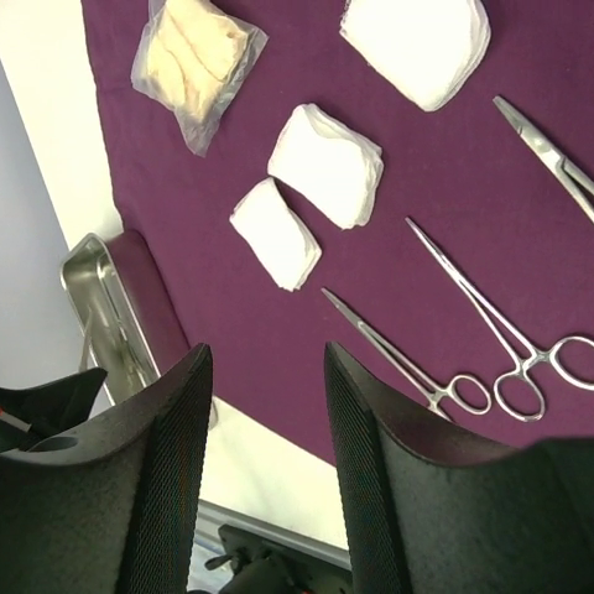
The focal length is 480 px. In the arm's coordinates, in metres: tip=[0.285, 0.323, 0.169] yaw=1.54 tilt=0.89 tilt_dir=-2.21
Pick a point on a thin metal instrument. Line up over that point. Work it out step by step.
Thin metal instrument: at (564, 170)
Spot straight below the gripper: (481, 252)
Error right in the image ≈ 0.031 m
Error up in the image ≈ 0.045 m
Image right, in the arm's axes = (cos(yaw), sin(yaw)) = (cos(1.54), sin(1.54)) = (0.031, 1.000)
Image up, in the arm's axes = (-sin(yaw), cos(yaw)) = (-1.000, 0.031)
Move = error right * image right + error up * image up = 0.031 * (0.031, 1.000) + 0.045 * (-1.000, 0.031) = (-0.044, 0.032) m
New position = tip + move = (0.285, 0.323) + (-0.044, 0.032) = (0.241, 0.355) m
Length of the move = sqrt((-0.044)^2 + 0.032^2) = 0.054 m
Lined up before the move (within 0.02 m)? 0.054 >= 0.02, so no
